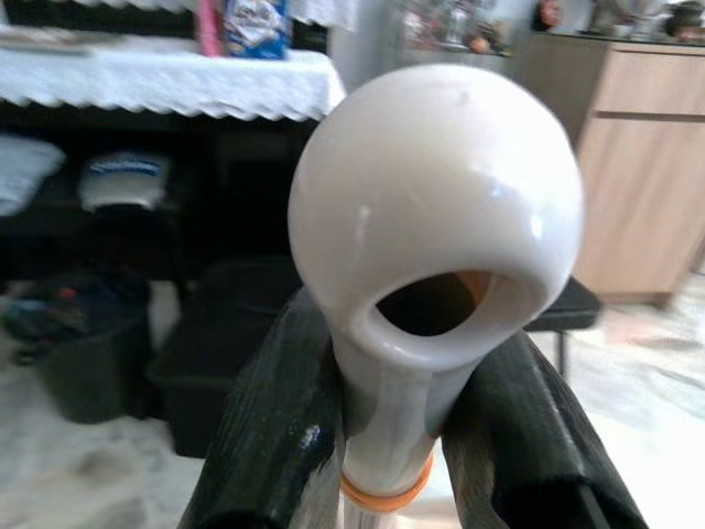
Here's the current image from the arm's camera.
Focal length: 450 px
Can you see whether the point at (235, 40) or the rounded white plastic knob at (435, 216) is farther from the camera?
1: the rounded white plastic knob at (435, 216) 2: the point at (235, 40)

2

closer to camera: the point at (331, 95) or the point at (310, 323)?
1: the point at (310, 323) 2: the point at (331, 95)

1

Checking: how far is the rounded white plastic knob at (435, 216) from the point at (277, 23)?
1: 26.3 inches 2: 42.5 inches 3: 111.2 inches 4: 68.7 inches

2

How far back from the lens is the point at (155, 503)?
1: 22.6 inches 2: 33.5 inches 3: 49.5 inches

2

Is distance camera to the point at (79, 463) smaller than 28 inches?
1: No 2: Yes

1

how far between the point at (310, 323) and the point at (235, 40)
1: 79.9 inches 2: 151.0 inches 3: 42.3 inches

3

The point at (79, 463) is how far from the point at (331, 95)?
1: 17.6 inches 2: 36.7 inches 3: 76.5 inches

2

